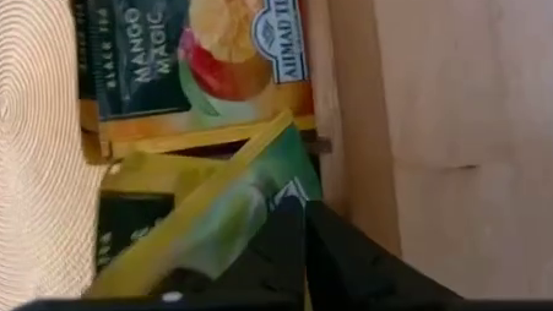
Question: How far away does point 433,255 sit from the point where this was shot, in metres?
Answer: 0.150 metres

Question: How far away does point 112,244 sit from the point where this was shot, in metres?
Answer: 0.107 metres

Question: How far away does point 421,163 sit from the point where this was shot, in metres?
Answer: 0.152 metres

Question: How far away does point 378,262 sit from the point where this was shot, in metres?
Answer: 0.070 metres

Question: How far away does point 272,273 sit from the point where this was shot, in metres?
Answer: 0.066 metres

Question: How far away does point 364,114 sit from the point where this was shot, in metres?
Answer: 0.157 metres

